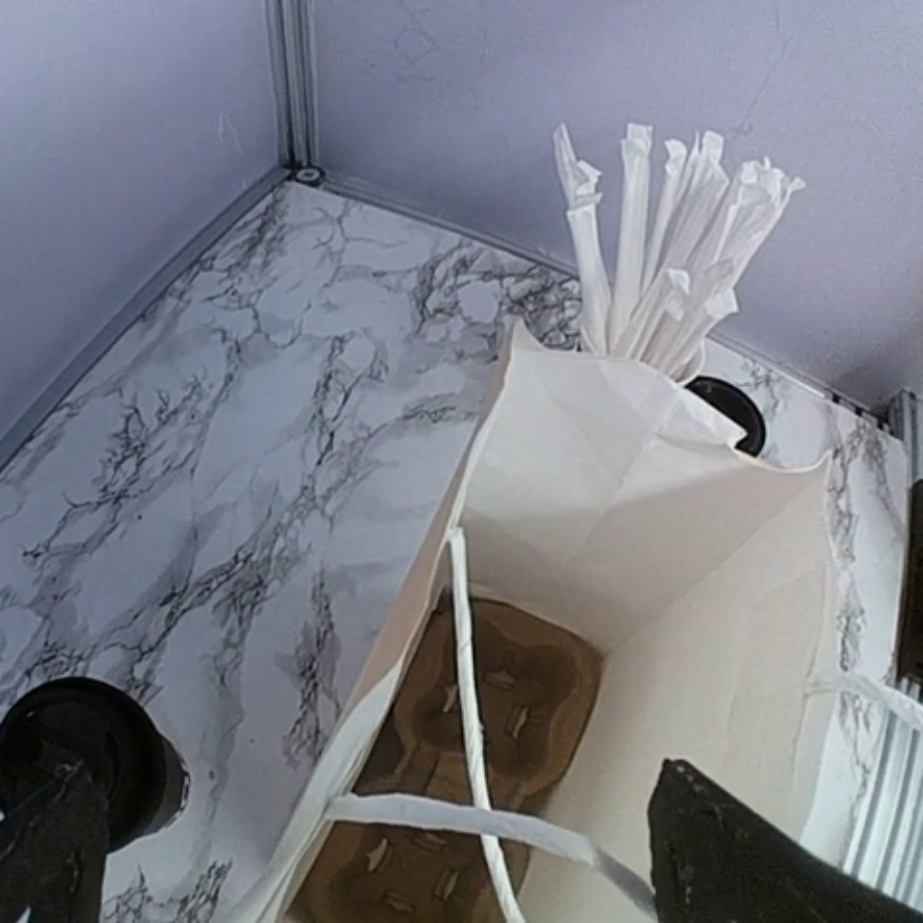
How far must the end effector move forward until its tips are level with the brown paper bag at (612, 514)? Answer in a sentence.
That'd be 14.6 cm.
What's the left-right separation from the fingertips to the brown paper bag? Tell me briefly.
Estimate: 9.1 cm right.
